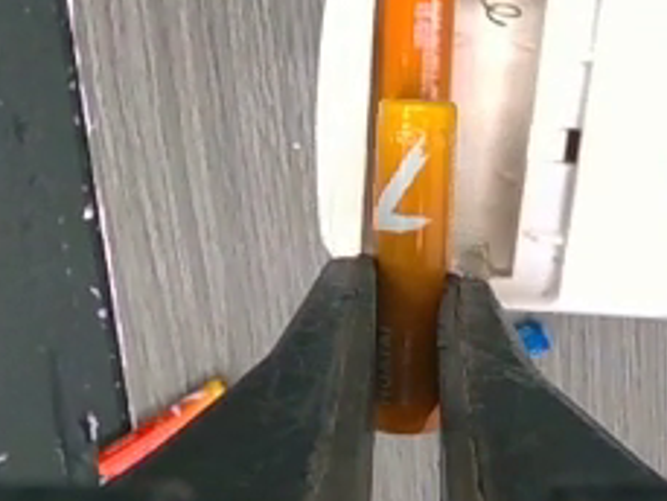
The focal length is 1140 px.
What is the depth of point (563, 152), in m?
0.154
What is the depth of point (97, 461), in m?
0.334
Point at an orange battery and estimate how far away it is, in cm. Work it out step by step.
Location: (415, 132)
Endpoints: (399, 433), (416, 101)
Apparent span = √((416 − 399)² + (433 − 101)²) = 332 px
Actual span ≈ 4.1 cm
Depth = focal length × actual span / apparent span = 1140 × 4.1 / 332 = 14.1 cm
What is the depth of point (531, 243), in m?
0.161
